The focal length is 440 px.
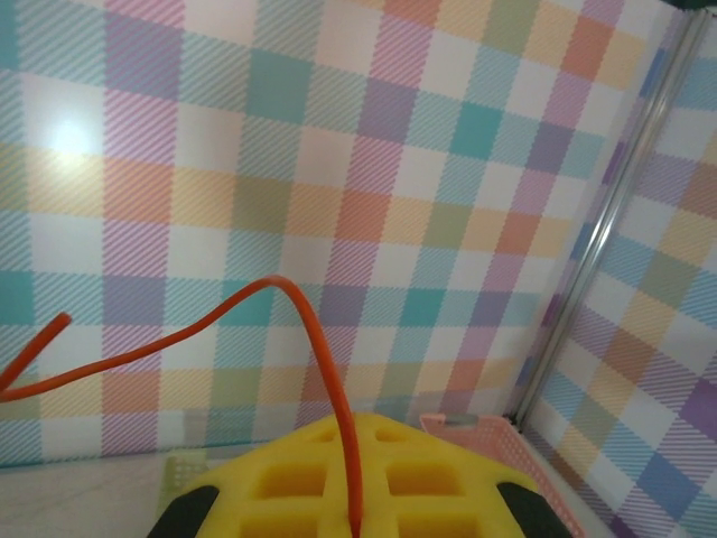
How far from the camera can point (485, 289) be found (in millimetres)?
931

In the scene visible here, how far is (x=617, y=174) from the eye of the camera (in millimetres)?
913

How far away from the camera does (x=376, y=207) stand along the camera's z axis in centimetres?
75.8

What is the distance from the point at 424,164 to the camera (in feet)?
2.476

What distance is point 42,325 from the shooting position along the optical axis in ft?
2.119

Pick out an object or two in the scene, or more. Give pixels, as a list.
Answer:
- orange cable (334, 376)

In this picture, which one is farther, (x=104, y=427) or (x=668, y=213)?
(x=668, y=213)

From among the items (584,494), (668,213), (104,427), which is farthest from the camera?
(584,494)

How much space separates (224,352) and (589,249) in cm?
80.0

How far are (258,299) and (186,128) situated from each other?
0.296m

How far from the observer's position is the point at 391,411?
3.227 ft

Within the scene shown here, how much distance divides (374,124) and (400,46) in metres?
0.119

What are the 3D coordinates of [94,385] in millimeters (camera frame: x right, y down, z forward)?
(-421, 187, 713)

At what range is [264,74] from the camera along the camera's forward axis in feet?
1.999

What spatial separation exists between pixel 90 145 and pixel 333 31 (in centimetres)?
36.3

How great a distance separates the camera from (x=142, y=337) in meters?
0.709

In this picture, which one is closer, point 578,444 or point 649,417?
point 649,417

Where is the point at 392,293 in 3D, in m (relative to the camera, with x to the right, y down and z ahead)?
(0.078, 0.043, 0.848)
